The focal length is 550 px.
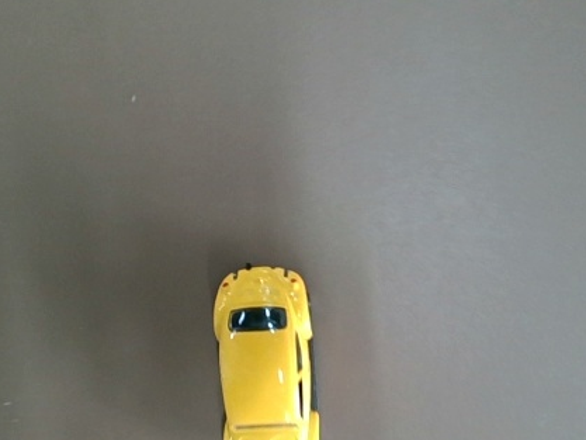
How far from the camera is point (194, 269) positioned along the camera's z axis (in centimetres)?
27.5

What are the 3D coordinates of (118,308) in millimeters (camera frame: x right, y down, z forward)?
(-89, 46, 278)

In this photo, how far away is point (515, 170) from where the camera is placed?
0.264m

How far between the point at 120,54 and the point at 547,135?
21.1 cm

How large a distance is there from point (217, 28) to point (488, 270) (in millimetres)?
177

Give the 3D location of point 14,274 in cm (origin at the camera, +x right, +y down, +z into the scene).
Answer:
(-14.2, 2.8, 27.9)

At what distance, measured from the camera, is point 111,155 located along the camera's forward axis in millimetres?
274

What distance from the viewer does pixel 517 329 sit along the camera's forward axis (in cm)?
26.8

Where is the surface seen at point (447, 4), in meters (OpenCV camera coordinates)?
(0.073, -0.102, 0.262)

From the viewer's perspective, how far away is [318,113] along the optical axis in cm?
26.8

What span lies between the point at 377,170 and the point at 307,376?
0.105 meters

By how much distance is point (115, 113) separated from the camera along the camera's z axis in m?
0.273

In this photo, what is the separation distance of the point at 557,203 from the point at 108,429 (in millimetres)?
256

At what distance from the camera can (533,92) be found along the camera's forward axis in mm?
262

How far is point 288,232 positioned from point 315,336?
2.15 inches

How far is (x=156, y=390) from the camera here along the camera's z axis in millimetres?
280

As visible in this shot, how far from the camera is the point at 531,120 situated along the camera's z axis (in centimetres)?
26.3
